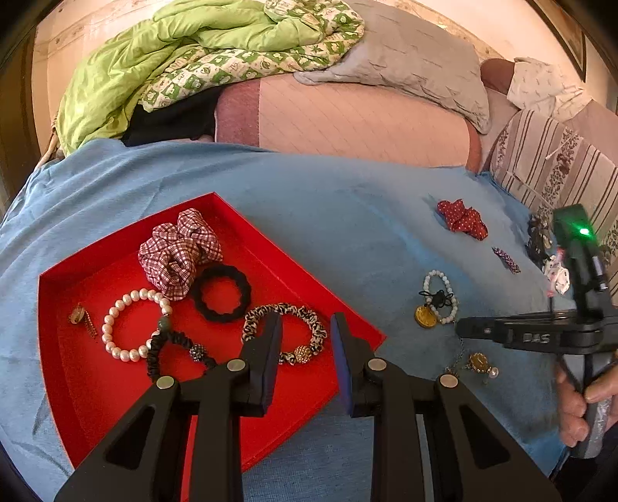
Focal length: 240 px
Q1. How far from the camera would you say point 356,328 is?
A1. In camera coordinates, point 356,328 has a depth of 0.169 meters.

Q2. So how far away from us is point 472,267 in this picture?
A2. In camera coordinates, point 472,267 has a depth of 0.280 meters.

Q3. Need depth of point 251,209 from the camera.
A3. The distance from the camera to point 251,209 is 0.299 meters.

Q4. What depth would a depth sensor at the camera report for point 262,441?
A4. The depth at point 262,441 is 0.119 meters.

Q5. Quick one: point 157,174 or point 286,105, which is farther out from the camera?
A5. Between point 286,105 and point 157,174, the one lying at greater depth is point 286,105.

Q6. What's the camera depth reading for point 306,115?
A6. Seen from the camera, point 306,115 lies at a depth of 0.461 meters.

